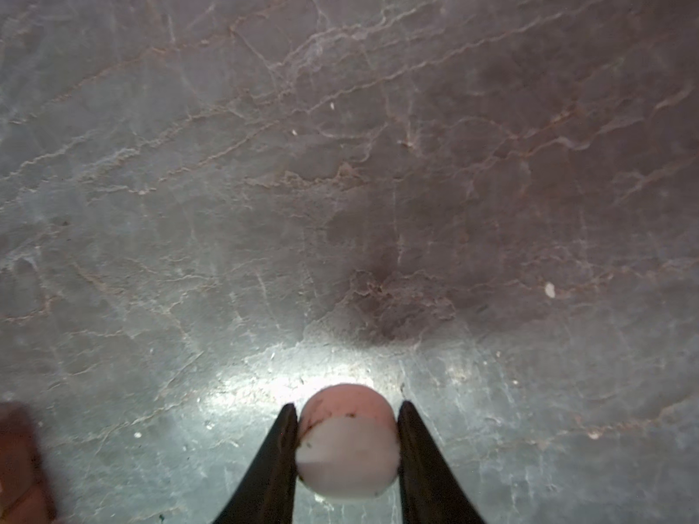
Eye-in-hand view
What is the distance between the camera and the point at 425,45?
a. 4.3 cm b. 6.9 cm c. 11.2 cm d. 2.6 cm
c
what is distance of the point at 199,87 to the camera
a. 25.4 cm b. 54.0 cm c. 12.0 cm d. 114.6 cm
c
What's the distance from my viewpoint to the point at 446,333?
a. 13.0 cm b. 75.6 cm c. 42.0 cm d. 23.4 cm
a
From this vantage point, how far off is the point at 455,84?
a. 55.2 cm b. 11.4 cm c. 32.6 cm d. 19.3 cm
b
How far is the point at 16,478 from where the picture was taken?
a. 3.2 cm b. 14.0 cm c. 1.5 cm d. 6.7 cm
b
